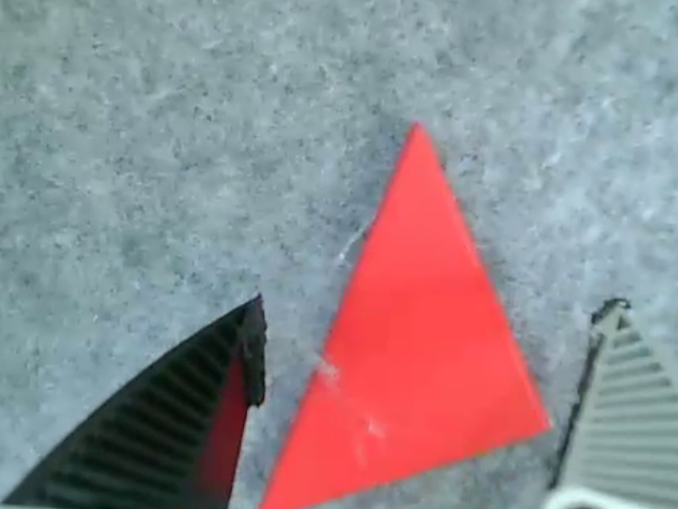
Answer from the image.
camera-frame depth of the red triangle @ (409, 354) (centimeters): 14.1
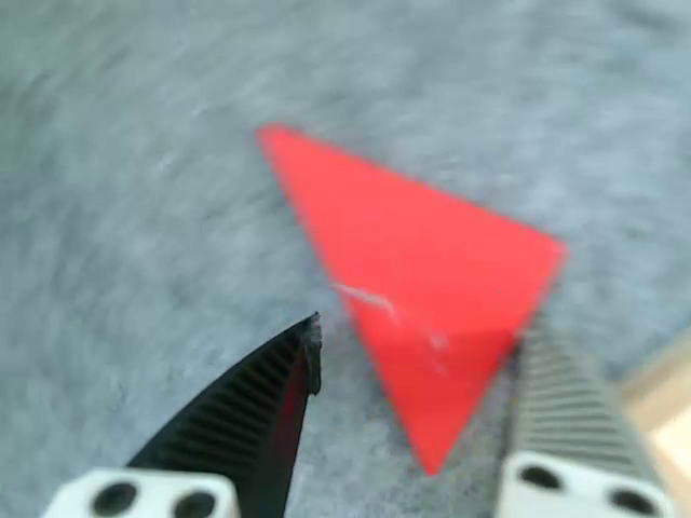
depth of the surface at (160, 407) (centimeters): 13.8
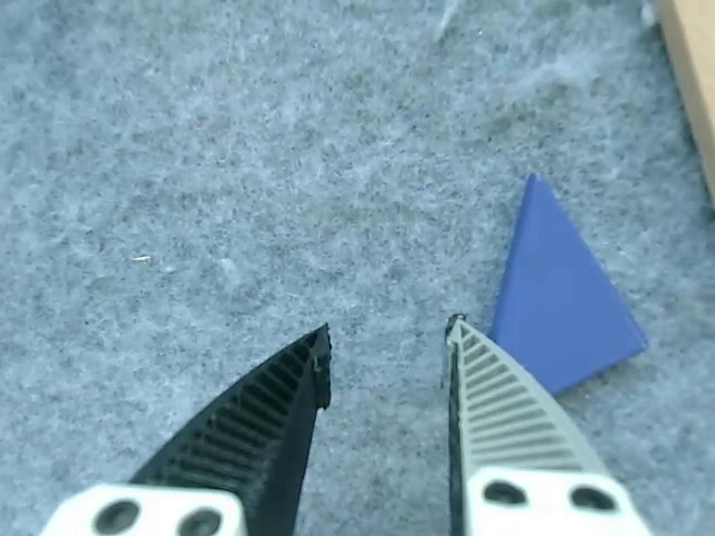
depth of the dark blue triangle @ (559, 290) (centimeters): 11.5
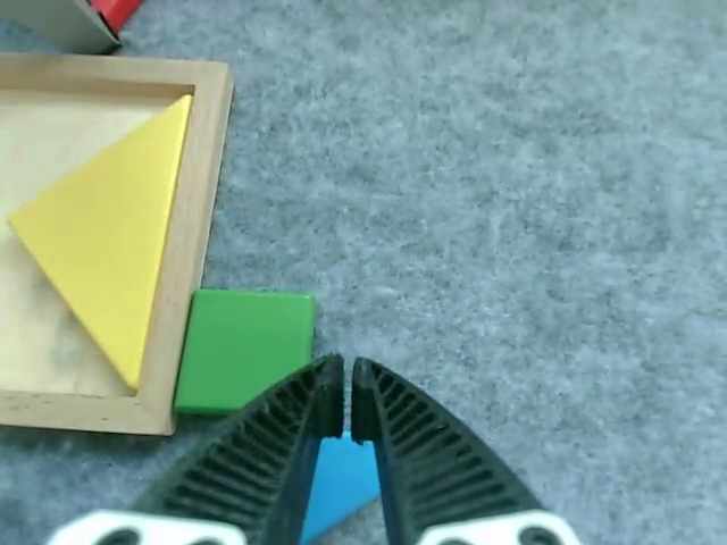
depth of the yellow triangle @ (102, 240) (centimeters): 15.3
